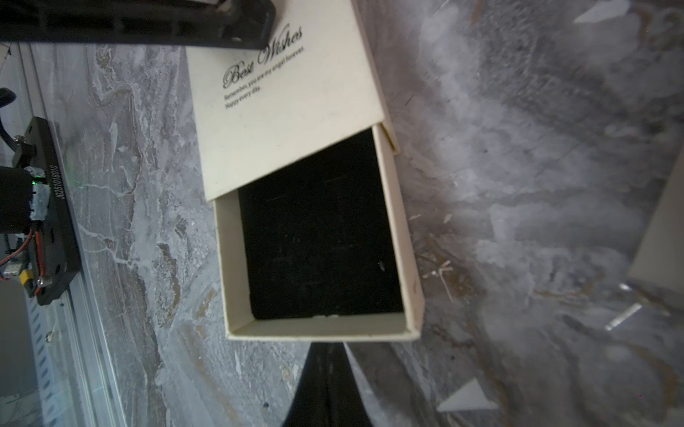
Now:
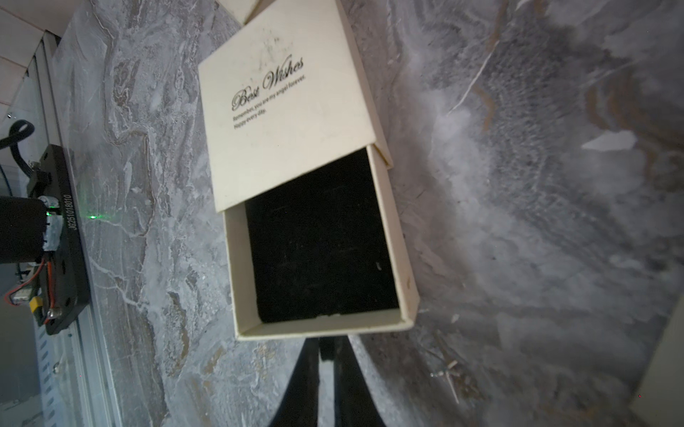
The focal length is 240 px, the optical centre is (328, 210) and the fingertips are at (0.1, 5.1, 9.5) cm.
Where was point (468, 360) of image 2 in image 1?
[461, 258]
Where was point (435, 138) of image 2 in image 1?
[423, 40]
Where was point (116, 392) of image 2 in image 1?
[109, 352]
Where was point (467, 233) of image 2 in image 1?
[458, 130]
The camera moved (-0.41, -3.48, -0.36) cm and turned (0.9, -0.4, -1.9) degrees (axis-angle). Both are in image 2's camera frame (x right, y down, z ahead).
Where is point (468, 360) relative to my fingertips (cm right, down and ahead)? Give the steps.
Match in image 1: (461, 258)
Lens distortion: small
Without the rotation = (461, 258) rotated by (-0.9, 0.4, 1.9) degrees = (462, 267)
Parallax in y = 267 − 360 = -93 px
Pixels from centre = 267 − 210 = 57 px
Depth = (focal length × move down − pixels from centre × move ahead) / parallax = (240 × (-3.48) − 57 × (-0.36)) / (-93) = (-835.2 − (-20.52)) / (-93) = -814.68 / (-93) = 8.8 cm
Right of the camera ≈ 5.1 cm
Down from the camera ≈ 5.1 cm
From the fingertips = (right, down, depth) − fingertips = (5.1, 5.1, 8.8) − (0.1, 5.1, 9.5) = (5.0, 0.0, -0.7) cm
Between the fingers? no
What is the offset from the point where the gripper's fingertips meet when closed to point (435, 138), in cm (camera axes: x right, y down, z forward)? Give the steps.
Match in image 1: (423, 40)
Lens distortion: small
Without the rotation = (423, 40) rotated by (-0.9, 0.4, 1.9) degrees = (429, 48)
Parallax in y = 48 − 138 = -90 px
Pixels from centre = 48 − 210 = -162 px
Depth = (focal length × move down − pixels from centre × move ahead) / parallax = (240 × (-3.48) − (-162) × (-0.36)) / (-90) = (-835.2 − 58.32) / (-90) = -893.52 / (-90) = 9.9 cm
Right of the camera ≈ 4.5 cm
Down from the camera ≈ -2.8 cm
From the fingertips = (right, down, depth) − fingertips = (4.5, -2.8, 9.9) − (0.1, 5.1, 9.5) = (4.4, -7.9, 0.4) cm
Between the fingers? no
